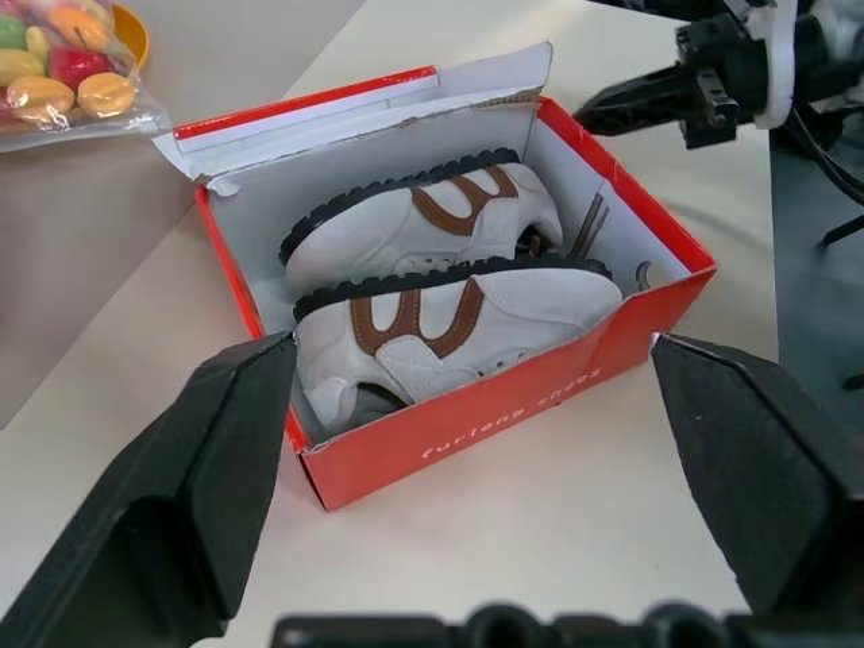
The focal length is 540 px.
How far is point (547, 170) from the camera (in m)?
0.302
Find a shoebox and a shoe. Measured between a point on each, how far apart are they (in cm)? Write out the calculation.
Shoebox: at (267, 162), depth ≈ 25.2 cm
Shoe: at (466, 209), depth ≈ 26.6 cm
Difference across the image ≈ 9.7 cm
Depth difference = 26.6 - 25.2 = 1.4 cm
Distance = √(difference across the image² + depth difference²) = √(9.7² + 1.4²) = 9.8 cm
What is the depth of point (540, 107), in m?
0.293
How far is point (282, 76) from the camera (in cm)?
42.4
